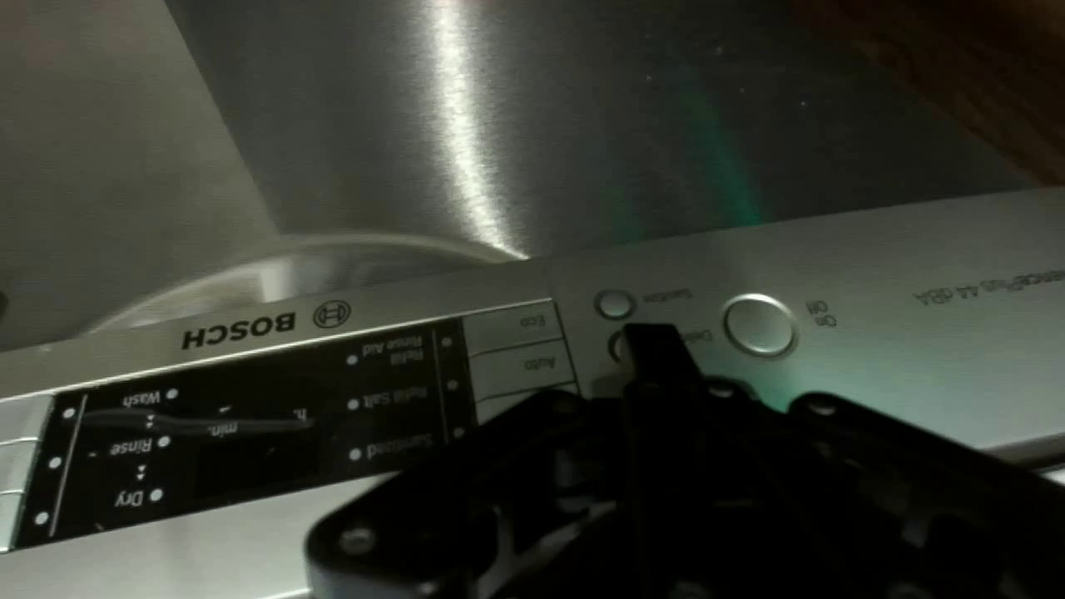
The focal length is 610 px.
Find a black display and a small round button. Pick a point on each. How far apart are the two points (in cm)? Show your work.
Black display: at (197, 439), depth ≈ 16.9 cm
Small round button: at (616, 304), depth ≈ 19.2 cm
Gap across the image ≈ 12.4 cm
Depth gap = 19.2 - 16.9 = 2.3 cm
Straight-line distance = √(gap across the image² + depth gap²) = √(12.4² + 2.3²) = 12.6 cm
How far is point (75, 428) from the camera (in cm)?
17.2
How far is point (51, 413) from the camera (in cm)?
17.5
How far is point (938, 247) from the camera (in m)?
0.208
